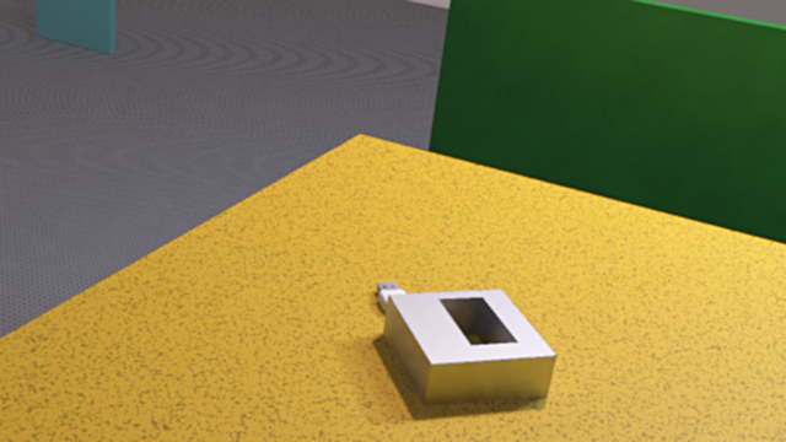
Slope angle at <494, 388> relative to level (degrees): 90°
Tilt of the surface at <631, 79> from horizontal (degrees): 90°
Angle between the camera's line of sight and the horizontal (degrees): 23°
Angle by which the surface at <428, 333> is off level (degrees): 0°
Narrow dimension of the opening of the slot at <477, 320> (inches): 1.1 inches
